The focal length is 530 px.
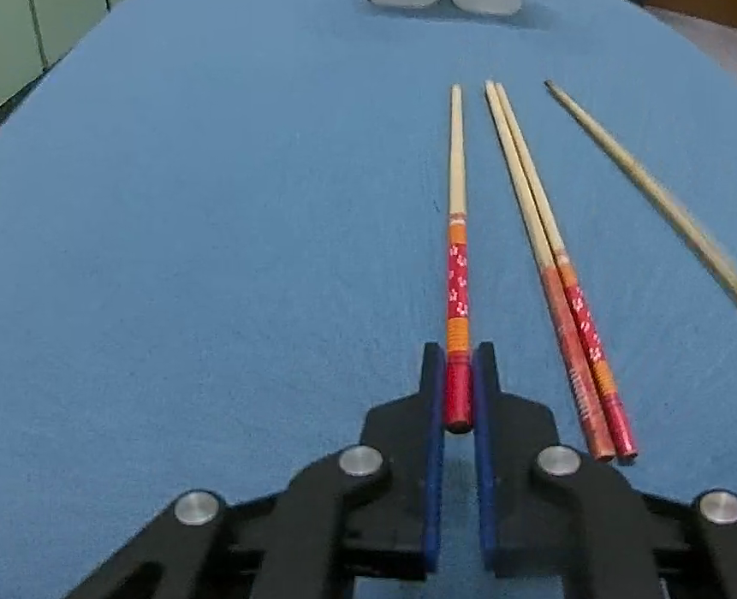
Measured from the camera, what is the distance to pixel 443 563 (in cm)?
13.0

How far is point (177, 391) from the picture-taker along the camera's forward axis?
16.6 cm

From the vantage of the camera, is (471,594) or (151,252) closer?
(471,594)

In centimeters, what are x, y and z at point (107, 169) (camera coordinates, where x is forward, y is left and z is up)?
(24.7, 14.0, 6.2)

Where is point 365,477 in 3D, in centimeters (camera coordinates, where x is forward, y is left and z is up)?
(7.7, 0.1, -2.7)

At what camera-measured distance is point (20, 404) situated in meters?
0.159

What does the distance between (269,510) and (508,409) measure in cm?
4.7

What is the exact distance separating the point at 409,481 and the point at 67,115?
32.7 cm

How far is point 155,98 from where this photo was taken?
0.967 ft

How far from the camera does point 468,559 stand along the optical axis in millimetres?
130

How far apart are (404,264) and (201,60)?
239 millimetres

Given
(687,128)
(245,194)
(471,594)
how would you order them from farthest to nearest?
(687,128) > (245,194) > (471,594)

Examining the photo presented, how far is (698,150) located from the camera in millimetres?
263

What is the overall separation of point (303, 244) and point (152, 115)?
0.151 metres

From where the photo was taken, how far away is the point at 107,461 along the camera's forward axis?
5.84 inches

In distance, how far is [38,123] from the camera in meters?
0.283

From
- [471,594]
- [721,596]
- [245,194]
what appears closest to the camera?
[721,596]

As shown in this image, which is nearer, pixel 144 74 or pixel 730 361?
pixel 730 361

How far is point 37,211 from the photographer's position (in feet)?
0.740

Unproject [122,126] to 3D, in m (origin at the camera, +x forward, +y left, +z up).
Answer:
(0.275, 0.149, 0.095)

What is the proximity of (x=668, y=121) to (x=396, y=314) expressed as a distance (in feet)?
0.783

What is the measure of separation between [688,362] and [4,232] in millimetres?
309

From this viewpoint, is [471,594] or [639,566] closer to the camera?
[639,566]
